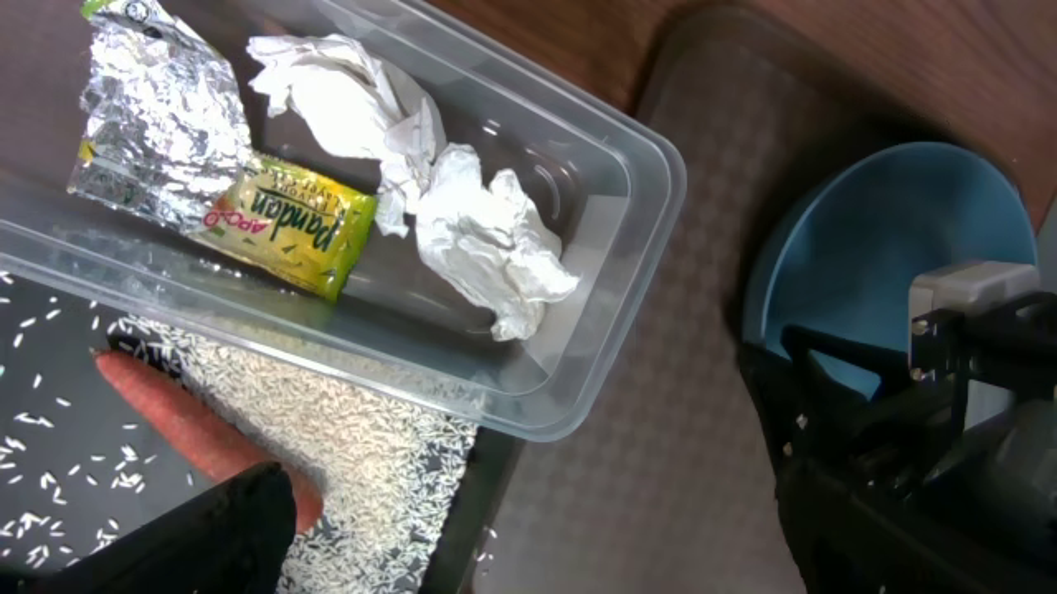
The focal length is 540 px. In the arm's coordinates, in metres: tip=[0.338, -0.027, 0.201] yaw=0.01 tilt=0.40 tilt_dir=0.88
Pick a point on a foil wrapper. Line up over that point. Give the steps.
Foil wrapper: pixel (162, 155)
Going straight down, the gripper lands at: (431, 302)
Error right in the image ≈ -0.119 m
Error up in the image ≈ 0.073 m
Image right, in the arm's axes = (cos(yaw), sin(yaw)) = (cos(0.01), sin(0.01)) = (1.000, 0.010)
Image up, in the arm's axes = (-sin(yaw), cos(yaw)) = (-0.010, 1.000)
Move = error right × image right + error up × image up = -0.119 × (1.000, 0.010) + 0.073 × (-0.010, 1.000) = (-0.120, 0.072) m
Goal = tip + move = (0.338, -0.027) + (-0.120, 0.072) = (0.218, 0.045) m
Length of the move = √((-0.120)² + 0.072²) = 0.140 m
Lined up already (within 0.02 m)? 0.140 ≥ 0.02, so no
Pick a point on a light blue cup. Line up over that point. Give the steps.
Light blue cup: pixel (919, 212)
Going straight down, the gripper lands at: (431, 302)
Error right in the image ≈ 0.309 m
Error up in the image ≈ 0.052 m
Image right, in the arm's axes = (cos(yaw), sin(yaw)) = (cos(0.01), sin(0.01)) = (1.000, 0.010)
Image up, in the arm's axes = (-sin(yaw), cos(yaw)) = (-0.010, 1.000)
Move = error right × image right + error up × image up = 0.309 × (1.000, 0.010) + 0.052 × (-0.010, 1.000) = (0.308, 0.055) m
Goal = tip + move = (0.338, -0.027) + (0.308, 0.055) = (0.646, 0.028) m
Length of the move = √(0.308² + 0.055²) = 0.313 m
Lined up already (within 0.02 m)? 0.313 ≥ 0.02, so no
